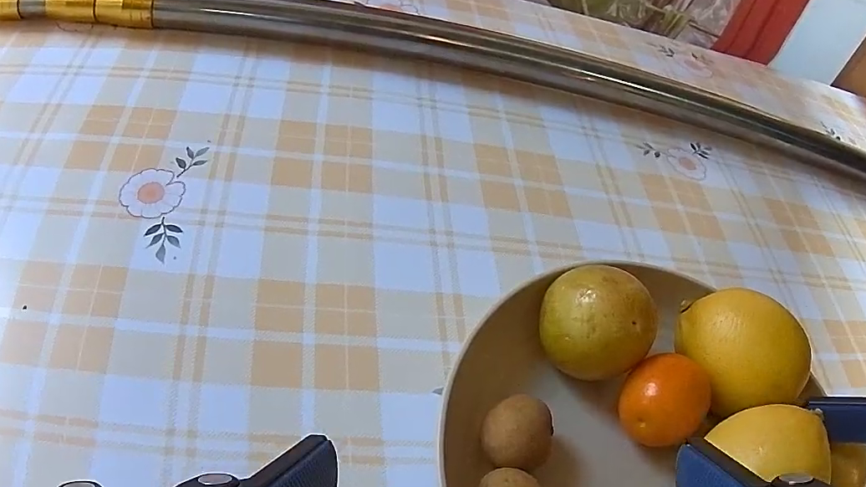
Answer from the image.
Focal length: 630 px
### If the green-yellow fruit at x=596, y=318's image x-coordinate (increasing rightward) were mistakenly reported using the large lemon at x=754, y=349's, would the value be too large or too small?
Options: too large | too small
too large

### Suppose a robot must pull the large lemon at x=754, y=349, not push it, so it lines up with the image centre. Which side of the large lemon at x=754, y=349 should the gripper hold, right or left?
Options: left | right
left

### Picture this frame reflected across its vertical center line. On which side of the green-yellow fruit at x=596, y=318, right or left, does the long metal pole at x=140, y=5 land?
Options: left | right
right

